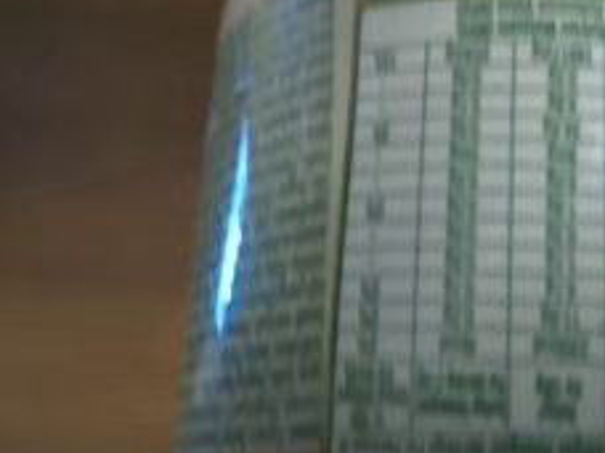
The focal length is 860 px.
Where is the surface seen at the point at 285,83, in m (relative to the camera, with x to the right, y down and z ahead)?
(-0.001, -0.012, 0.073)

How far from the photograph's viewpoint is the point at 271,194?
0.072 meters

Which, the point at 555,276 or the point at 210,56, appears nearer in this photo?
the point at 555,276

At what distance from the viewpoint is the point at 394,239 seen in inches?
2.54

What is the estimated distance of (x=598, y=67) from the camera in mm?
63

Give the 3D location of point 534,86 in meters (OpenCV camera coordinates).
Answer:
(0.017, -0.011, 0.063)

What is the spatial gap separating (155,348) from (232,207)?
0.163 meters

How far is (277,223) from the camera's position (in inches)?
2.79

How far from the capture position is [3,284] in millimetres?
247

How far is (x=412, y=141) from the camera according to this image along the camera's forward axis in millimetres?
65

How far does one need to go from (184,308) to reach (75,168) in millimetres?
49

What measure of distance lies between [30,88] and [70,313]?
0.064m

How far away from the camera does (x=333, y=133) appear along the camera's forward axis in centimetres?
6.9

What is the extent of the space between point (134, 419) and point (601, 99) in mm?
189

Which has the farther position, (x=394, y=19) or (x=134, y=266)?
(x=134, y=266)

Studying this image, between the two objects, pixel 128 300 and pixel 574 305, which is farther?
pixel 128 300

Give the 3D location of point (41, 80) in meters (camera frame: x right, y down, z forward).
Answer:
(-0.069, -0.040, 0.255)

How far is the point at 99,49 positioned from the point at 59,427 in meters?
0.101

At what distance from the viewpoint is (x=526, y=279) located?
0.061m

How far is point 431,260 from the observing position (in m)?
0.063
